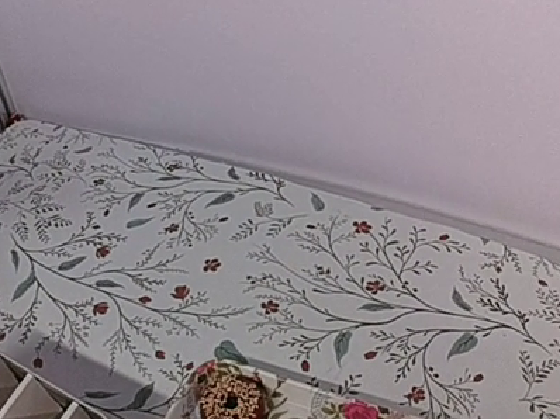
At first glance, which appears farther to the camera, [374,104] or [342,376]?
[374,104]

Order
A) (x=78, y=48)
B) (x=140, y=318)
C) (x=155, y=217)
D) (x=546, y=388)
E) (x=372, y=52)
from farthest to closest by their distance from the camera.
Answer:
(x=78, y=48) > (x=155, y=217) > (x=372, y=52) > (x=140, y=318) > (x=546, y=388)

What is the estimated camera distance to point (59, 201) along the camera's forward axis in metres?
0.526

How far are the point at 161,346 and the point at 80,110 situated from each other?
0.441 metres

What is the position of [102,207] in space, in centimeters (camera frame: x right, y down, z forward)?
(-19.7, -0.5, 50.9)

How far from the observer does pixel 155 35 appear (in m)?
0.519

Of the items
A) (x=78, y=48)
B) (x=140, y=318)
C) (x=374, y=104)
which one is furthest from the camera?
(x=78, y=48)

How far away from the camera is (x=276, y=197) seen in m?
0.498

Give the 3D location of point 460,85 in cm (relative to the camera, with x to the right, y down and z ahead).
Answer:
(15.8, -11.2, 39.4)

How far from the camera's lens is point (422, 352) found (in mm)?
342

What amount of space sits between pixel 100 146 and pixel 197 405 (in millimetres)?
412

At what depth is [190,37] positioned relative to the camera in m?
0.499

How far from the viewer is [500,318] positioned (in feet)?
1.176

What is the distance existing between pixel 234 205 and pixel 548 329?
12.69 inches

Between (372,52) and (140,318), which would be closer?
(140,318)

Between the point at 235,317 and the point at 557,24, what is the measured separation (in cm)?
35.4

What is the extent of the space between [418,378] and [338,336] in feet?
0.232

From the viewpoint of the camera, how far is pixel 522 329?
1.138ft

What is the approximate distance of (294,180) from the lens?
527 mm

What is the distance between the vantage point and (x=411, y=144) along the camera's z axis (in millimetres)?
454

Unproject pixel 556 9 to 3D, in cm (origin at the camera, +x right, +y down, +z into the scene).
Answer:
(21.4, -16.2, 31.3)

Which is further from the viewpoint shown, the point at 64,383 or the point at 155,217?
the point at 155,217

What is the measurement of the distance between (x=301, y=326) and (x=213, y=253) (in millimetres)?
118
